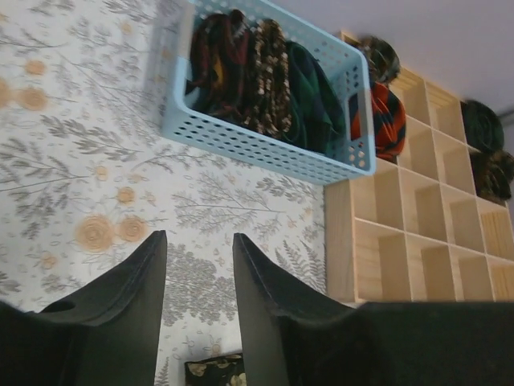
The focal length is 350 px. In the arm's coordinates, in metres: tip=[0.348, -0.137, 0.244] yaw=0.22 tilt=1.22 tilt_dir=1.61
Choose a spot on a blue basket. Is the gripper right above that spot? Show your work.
Blue basket: at (191, 128)
Where the gripper would land: (100, 278)
Error right in the picture ≈ 0.078 m
Error up in the picture ≈ 0.166 m
Picture right, in the arm's axes = (cos(yaw), sin(yaw)) = (cos(0.22), sin(0.22)) = (0.976, 0.218)
Picture up, in the arm's axes = (-sin(yaw), cos(yaw)) = (-0.218, 0.976)
Move = error right × picture right + error up × picture up = 0.078 × (0.976, 0.218) + 0.166 × (-0.218, 0.976) = (0.040, 0.179) m
Goal = tip + move = (0.348, -0.137) + (0.040, 0.179) = (0.388, 0.042) m
Length of the move = √(0.040² + 0.179²) = 0.183 m
Lined up (within 0.02 m)? 0.183 ≥ 0.02, so no
